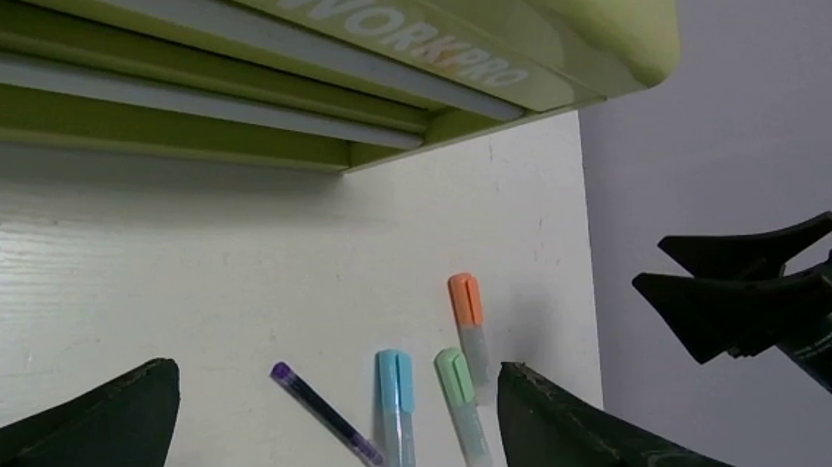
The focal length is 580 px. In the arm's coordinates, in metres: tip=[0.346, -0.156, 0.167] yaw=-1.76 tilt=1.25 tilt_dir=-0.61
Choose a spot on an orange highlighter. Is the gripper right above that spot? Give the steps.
Orange highlighter: at (464, 288)
Spot straight below the gripper: (66, 383)
Error right in the picture ≈ 0.316 m
Error up in the picture ≈ 0.089 m
Picture right, in the arm's axes = (cos(yaw), sin(yaw)) = (cos(-1.76), sin(-1.76)) = (-0.188, -0.982)
Picture up, in the arm's axes = (-sin(yaw), cos(yaw)) = (0.982, -0.188)
Move = error right · picture right + error up · picture up = 0.316 · (-0.188, -0.982) + 0.089 · (0.982, -0.188) = (0.028, -0.327) m
Goal = tip + move = (0.346, -0.156) + (0.028, -0.327) = (0.374, -0.483) m
Distance to move = √(0.028² + (-0.327)²) = 0.328 m
Lined up (within 0.02 m)? 0.328 ≥ 0.02, so no
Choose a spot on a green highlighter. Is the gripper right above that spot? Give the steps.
Green highlighter: at (451, 368)
Spot straight below the gripper: (66, 383)
Error right in the picture ≈ 0.296 m
Error up in the picture ≈ 0.020 m
Picture right, in the arm's axes = (cos(yaw), sin(yaw)) = (cos(-1.76), sin(-1.76)) = (-0.188, -0.982)
Picture up, in the arm's axes = (-sin(yaw), cos(yaw)) = (0.982, -0.188)
Move = error right · picture right + error up · picture up = 0.296 · (-0.188, -0.982) + 0.020 · (0.982, -0.188) = (-0.036, -0.294) m
Goal = tip + move = (0.346, -0.156) + (-0.036, -0.294) = (0.310, -0.450) m
Distance to move = √((-0.036)² + (-0.294)²) = 0.296 m
Lined up (within 0.02 m)? 0.296 ≥ 0.02, so no
